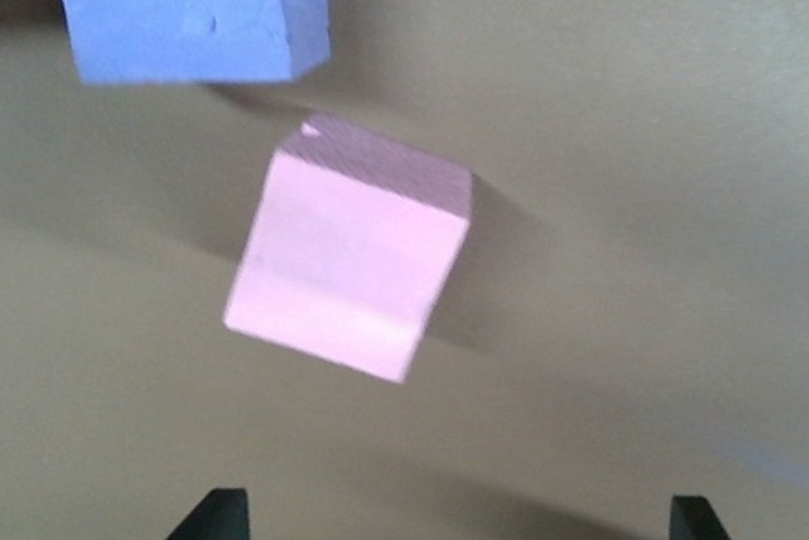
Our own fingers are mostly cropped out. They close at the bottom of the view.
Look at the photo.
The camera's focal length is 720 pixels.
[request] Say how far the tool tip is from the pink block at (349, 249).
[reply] 0.092 m
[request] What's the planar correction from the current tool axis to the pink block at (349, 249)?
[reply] left by 0.037 m, then up by 0.061 m
